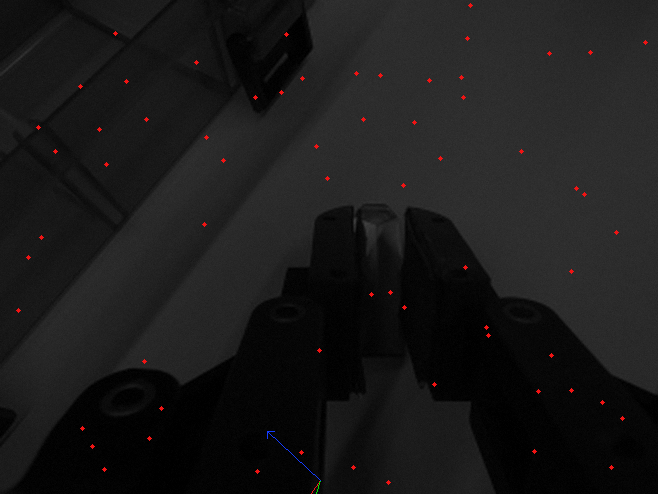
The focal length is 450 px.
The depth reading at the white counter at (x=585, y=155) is 12.6 cm.
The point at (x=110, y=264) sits 11.4 cm from the camera.
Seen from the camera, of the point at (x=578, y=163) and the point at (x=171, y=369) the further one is the point at (x=578, y=163).
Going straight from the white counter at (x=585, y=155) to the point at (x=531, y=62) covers 3.6 cm.
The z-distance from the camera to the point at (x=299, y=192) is 12.2 cm.
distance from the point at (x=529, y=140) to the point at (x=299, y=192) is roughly 6.9 cm
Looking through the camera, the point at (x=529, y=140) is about 12.8 cm away.
